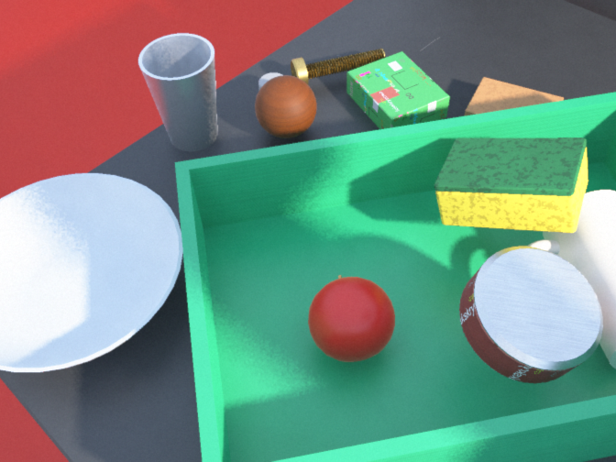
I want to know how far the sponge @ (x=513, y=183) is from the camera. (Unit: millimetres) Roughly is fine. 480 mm or so.
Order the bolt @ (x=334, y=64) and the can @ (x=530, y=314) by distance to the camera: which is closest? Closer: the can
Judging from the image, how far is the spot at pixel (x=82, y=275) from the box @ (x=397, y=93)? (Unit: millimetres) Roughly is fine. That's roughly 330 mm.
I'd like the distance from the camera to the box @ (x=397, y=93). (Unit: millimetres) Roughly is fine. That's 653 mm.
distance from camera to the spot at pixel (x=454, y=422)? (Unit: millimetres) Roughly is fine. Estimated at 470 mm.
